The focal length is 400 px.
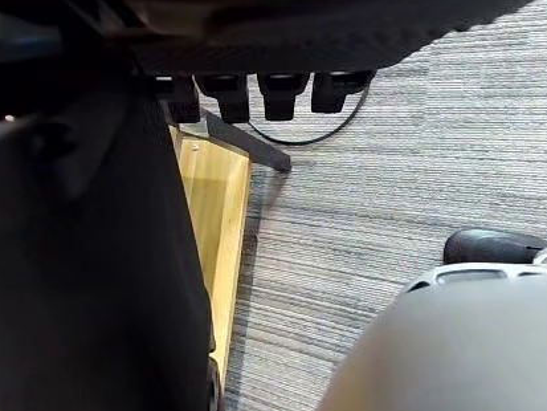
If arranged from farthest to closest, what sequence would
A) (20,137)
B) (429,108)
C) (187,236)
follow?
(429,108), (187,236), (20,137)

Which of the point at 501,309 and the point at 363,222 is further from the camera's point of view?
the point at 363,222

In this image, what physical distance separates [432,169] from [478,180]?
54 millimetres

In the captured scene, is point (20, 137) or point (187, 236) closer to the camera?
point (20, 137)

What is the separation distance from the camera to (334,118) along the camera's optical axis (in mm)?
591

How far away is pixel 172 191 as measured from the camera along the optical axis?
0.060m

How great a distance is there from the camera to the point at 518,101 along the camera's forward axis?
509 mm

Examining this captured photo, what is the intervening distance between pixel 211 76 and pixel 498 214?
522 millimetres

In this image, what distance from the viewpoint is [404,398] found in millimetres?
133

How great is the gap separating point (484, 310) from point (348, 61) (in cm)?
12.5

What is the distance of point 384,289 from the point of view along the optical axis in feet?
1.831

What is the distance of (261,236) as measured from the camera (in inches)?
24.63

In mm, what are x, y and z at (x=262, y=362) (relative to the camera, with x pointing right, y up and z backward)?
(-17, -233, -616)

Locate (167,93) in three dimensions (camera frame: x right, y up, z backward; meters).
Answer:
(-0.023, 0.024, -0.081)

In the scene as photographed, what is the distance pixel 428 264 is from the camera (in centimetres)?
54.1

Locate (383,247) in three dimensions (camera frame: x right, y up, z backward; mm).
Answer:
(148, -55, -560)

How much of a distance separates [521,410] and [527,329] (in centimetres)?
2.2

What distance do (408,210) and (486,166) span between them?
0.106 metres

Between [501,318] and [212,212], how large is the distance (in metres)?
0.431

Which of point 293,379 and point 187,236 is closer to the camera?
point 187,236

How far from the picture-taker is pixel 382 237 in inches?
22.09

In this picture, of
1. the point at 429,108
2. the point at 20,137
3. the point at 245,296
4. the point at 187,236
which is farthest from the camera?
the point at 245,296

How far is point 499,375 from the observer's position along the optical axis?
0.128m
